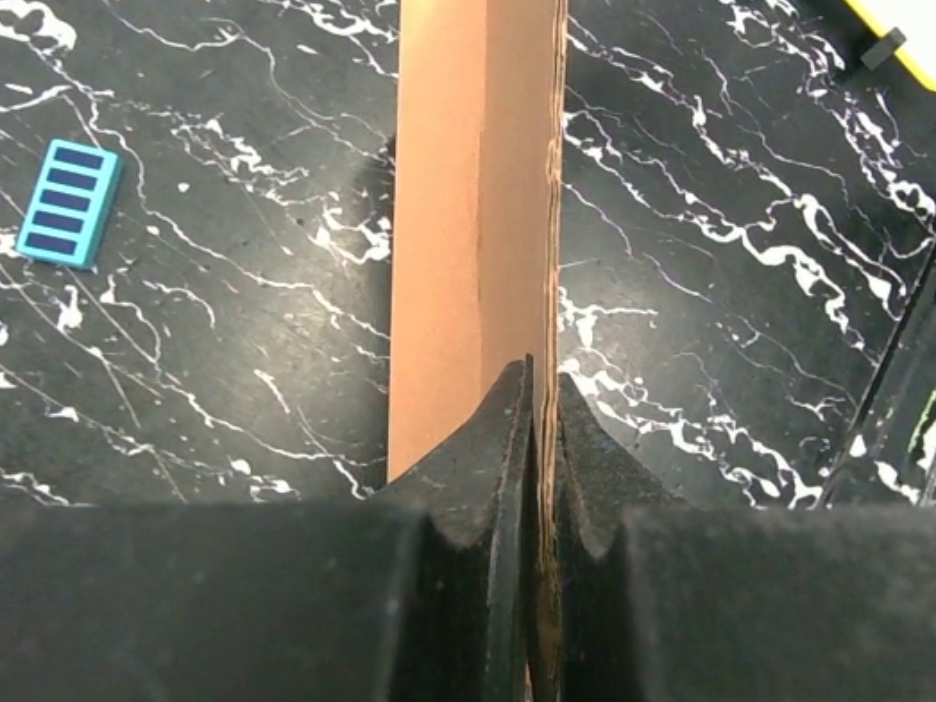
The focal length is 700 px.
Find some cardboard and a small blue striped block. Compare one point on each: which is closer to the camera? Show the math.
Cardboard: at (444, 256), depth ~ 23.6 cm
Small blue striped block: at (70, 203), depth ~ 33.2 cm
Compare the depths: 23.6 < 33.2
Closer: cardboard
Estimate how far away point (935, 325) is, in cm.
49.9
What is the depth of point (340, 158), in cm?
38.8
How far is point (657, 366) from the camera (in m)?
0.428
